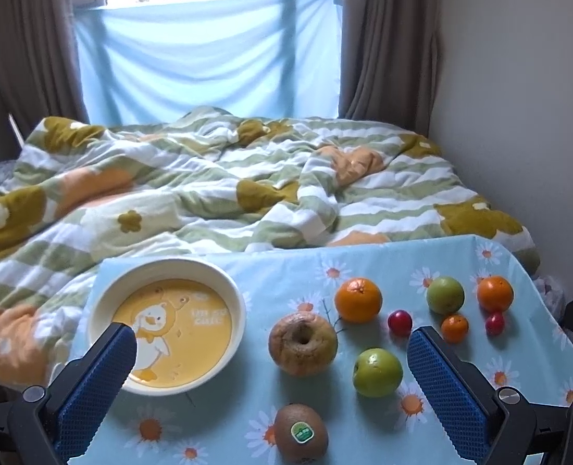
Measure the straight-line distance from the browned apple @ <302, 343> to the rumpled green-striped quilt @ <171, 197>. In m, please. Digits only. 0.634
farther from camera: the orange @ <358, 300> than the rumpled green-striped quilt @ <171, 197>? No.
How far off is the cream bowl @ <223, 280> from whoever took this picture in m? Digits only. 0.396
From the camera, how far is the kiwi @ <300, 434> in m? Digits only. 0.250
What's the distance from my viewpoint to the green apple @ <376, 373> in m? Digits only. 0.285
